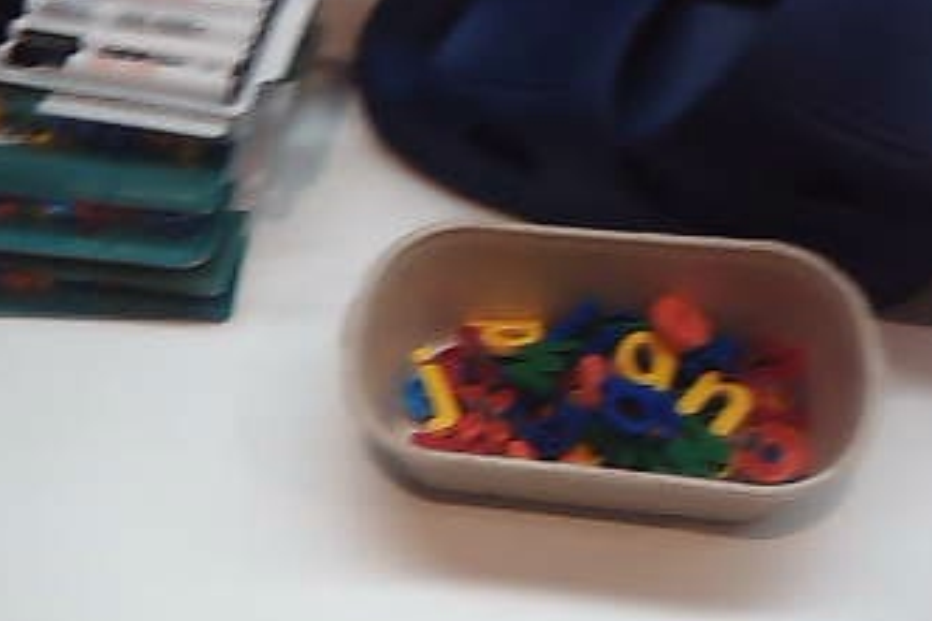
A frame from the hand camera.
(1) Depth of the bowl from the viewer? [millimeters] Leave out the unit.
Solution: 437
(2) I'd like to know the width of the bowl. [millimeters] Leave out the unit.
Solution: 112
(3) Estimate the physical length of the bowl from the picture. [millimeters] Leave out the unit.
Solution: 187
